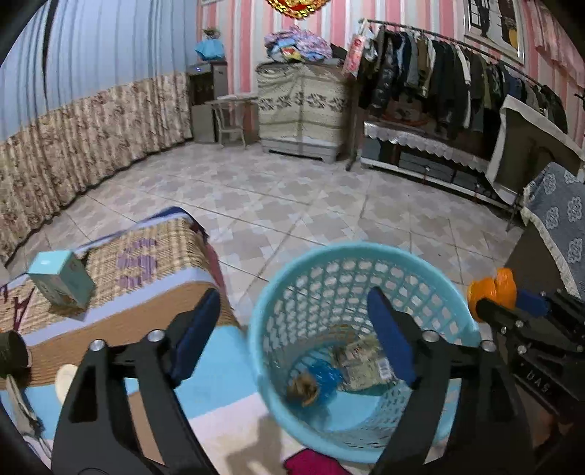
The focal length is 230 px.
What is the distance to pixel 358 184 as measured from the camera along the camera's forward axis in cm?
158.2

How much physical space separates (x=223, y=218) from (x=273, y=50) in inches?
60.35

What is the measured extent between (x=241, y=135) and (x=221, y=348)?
94.66 inches

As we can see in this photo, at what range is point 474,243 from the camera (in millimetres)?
1070

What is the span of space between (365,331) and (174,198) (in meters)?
1.453

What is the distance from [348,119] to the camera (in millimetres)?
1786

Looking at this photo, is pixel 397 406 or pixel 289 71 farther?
pixel 289 71

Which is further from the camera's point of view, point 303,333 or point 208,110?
point 208,110

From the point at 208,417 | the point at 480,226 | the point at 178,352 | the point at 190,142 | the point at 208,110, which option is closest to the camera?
the point at 178,352

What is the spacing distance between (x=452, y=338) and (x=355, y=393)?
0.669 feet

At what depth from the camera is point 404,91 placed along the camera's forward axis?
129.9 centimetres

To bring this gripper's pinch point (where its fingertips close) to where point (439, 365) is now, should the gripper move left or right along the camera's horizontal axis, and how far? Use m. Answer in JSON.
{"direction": "right", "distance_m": 0.048}

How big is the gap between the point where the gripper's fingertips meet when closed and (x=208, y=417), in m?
0.138

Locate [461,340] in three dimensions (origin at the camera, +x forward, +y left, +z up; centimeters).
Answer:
(18.3, -19.6, -12.5)

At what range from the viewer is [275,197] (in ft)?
4.588

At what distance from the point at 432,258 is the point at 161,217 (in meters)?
1.135

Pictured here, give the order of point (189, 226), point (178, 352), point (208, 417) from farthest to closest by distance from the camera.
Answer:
1. point (189, 226)
2. point (208, 417)
3. point (178, 352)

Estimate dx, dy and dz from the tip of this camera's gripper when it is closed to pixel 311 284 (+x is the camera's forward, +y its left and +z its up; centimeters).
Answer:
(15.1, -2.5, -3.0)

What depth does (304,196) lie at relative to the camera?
141.5 centimetres

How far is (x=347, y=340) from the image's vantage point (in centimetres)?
36.0

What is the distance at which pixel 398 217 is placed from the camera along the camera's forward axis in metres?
1.256

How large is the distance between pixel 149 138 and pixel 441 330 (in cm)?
286.4

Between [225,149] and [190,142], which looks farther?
[190,142]

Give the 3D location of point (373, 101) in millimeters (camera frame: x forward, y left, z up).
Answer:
(1366, -591, 958)

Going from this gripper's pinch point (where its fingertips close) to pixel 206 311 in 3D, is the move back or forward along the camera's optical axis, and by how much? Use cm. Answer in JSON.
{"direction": "back", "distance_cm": 4.3}

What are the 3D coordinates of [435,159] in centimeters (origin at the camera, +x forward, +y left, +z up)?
(152.8, -118.7, 60.3)

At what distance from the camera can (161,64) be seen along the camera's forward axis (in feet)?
5.593
